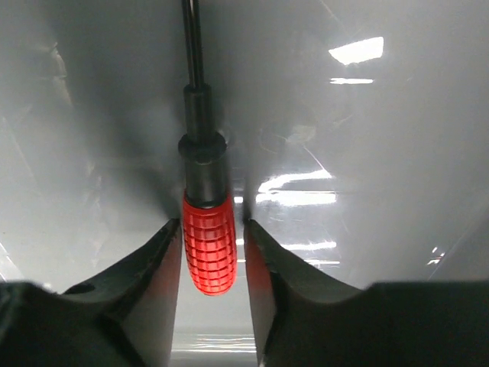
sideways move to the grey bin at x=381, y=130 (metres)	0.06 right
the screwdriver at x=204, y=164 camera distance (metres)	0.11
